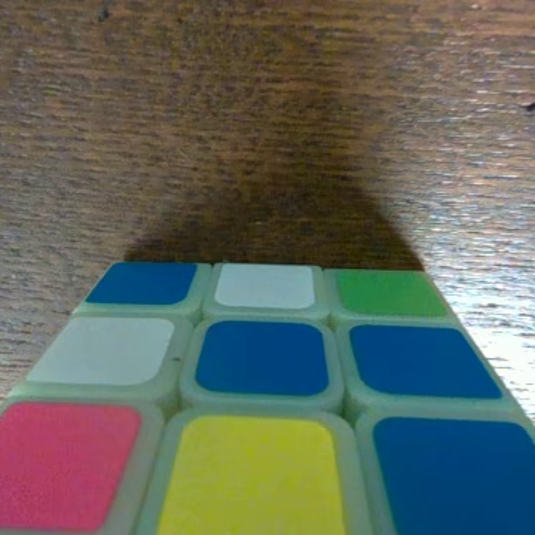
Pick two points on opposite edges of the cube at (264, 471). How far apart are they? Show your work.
Actual span ≈ 1.9 cm
Opposite edges: (155, 471), (360, 471)
Span in the image = 360 − 155 = 205 px
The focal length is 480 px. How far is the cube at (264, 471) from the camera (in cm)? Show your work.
Distance from the camera = focal length × actual span / span in the image = 480 × 1.9 / 205 = 4.4 cm
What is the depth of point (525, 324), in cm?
8.7
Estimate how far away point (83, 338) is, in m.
0.06
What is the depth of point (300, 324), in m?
0.07
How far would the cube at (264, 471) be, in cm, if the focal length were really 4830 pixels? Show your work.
Distance from the camera = focal length × actual span / span in the image = 4830 × 1.9 / 205 = 44.8 cm
